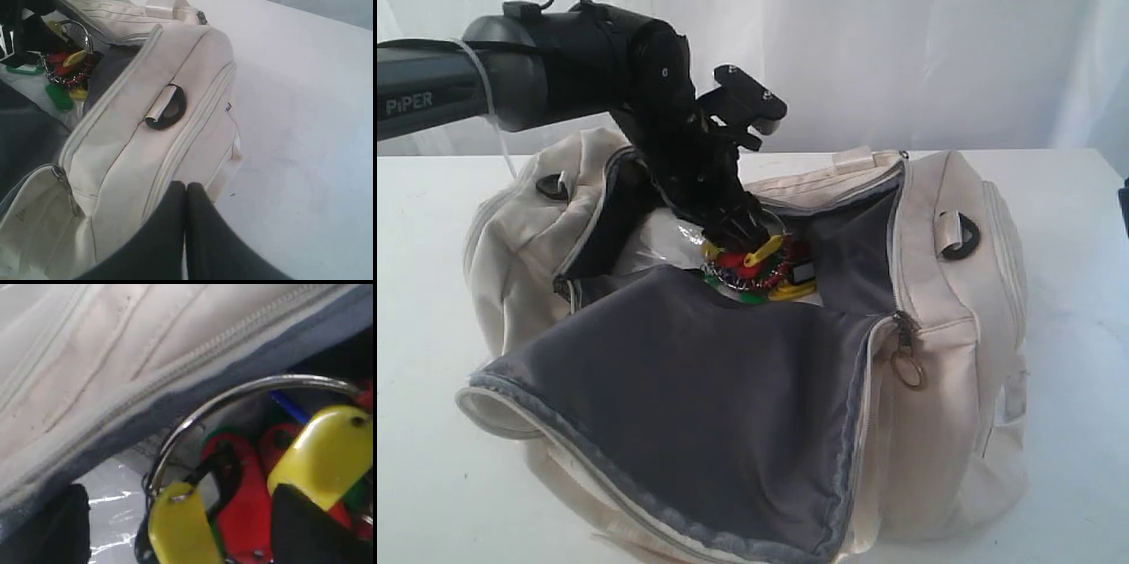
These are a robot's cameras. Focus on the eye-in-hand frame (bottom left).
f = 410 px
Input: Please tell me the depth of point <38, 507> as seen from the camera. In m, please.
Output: 0.101 m
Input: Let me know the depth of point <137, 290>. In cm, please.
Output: 12.2 cm
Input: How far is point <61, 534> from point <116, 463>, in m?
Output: 0.074 m
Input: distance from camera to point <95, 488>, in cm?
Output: 16.9 cm
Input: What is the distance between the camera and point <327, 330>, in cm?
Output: 10.6 cm
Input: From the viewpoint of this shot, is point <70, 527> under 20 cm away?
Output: yes
